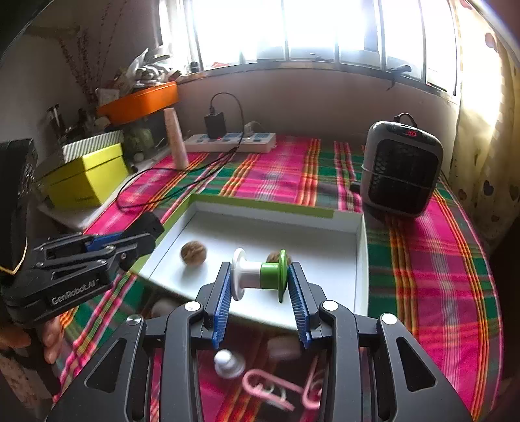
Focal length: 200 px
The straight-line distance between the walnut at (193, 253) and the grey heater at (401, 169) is 27.9 cm.
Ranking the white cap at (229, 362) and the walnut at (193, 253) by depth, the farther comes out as the walnut.
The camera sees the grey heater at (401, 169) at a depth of 20.7 cm.
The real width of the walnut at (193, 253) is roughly 3.0 cm.
